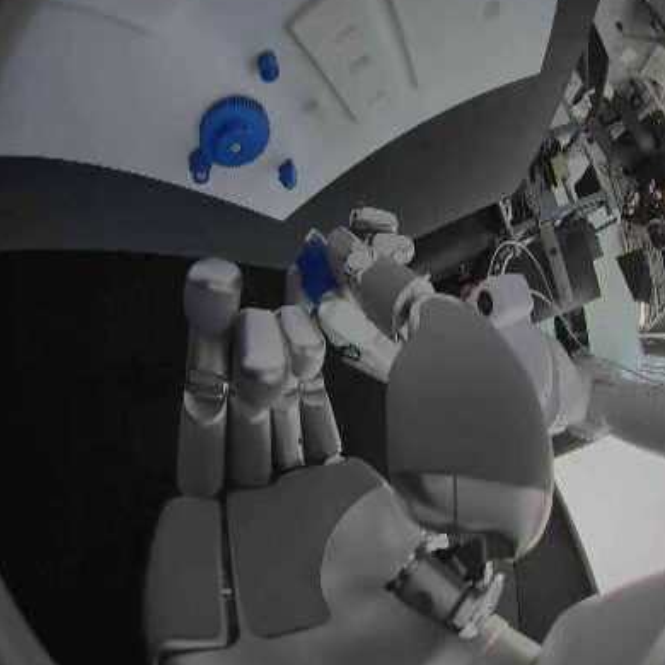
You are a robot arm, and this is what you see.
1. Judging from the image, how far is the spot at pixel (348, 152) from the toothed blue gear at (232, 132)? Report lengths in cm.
approximately 14.4 centimetres
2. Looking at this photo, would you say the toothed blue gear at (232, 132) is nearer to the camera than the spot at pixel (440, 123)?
yes
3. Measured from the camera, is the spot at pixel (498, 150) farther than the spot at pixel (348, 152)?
yes
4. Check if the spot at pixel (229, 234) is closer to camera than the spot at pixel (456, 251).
yes
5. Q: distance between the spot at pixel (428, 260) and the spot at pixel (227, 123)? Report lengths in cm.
approximately 179.7 centimetres
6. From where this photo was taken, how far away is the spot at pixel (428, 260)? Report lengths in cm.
approximately 169.1 centimetres
